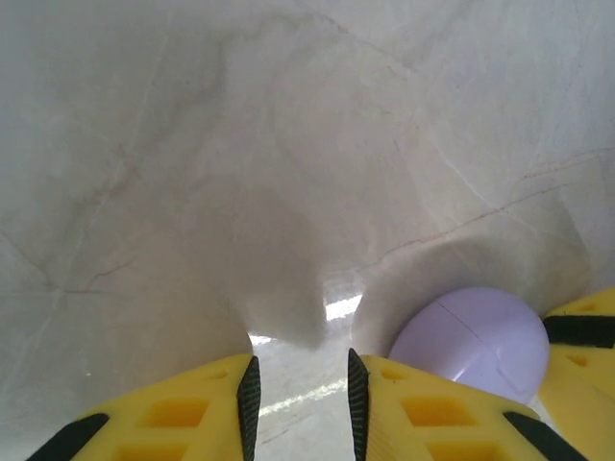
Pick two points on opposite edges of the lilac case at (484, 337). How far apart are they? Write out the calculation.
Real size ≈ 4.1 cm
Opposite edges: (416, 315), (548, 359)
Apparent size = sqrt((548 - 416)^2 + (359 - 315)^2) = 139 px
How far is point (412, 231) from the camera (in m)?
0.098
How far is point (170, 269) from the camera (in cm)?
7.9
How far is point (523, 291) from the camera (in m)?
0.124
